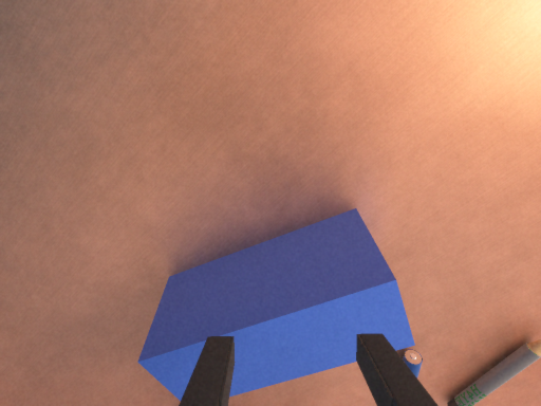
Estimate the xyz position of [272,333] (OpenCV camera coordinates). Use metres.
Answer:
(0.001, 0.064, 0.147)

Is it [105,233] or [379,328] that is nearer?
[379,328]

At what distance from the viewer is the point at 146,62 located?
14.2 centimetres

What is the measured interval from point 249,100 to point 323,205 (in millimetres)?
76

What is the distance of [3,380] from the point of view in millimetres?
259

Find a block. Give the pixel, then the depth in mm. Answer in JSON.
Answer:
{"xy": [279, 307], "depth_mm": 146}

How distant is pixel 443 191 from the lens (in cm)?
18.2

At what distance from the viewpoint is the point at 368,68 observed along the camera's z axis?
14.6cm

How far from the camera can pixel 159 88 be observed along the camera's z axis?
14.8 cm

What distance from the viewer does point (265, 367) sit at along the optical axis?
0.160 meters

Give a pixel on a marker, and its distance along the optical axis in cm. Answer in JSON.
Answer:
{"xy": [499, 374], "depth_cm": 26.6}

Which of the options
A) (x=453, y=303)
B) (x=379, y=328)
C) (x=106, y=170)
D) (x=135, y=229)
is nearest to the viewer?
(x=379, y=328)

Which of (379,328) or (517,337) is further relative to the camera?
(517,337)

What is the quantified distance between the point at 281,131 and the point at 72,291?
0.606 feet

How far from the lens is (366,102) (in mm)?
154

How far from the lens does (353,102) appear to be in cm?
15.4

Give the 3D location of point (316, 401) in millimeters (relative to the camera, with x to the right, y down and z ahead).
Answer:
(45, 195, 294)

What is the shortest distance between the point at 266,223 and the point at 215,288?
5.0 cm

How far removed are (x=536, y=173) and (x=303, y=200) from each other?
0.139 m
